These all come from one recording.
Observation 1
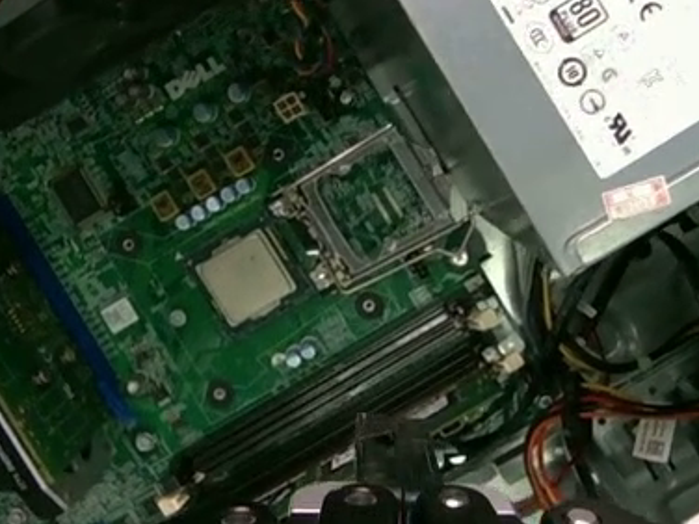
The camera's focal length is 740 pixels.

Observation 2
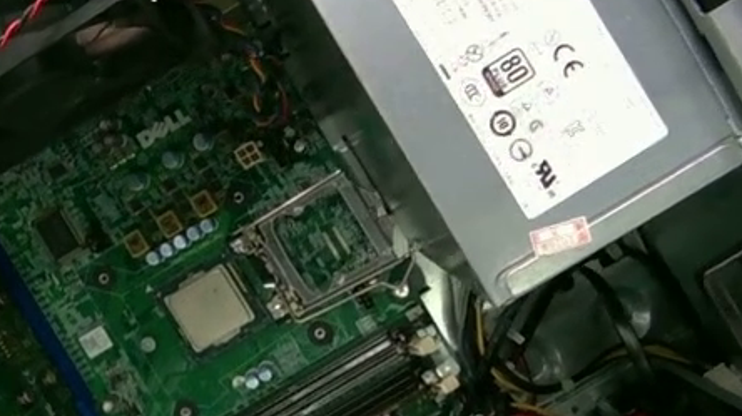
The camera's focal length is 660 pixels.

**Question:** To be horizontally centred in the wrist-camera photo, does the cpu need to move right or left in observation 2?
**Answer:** right

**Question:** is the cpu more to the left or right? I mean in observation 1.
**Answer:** left

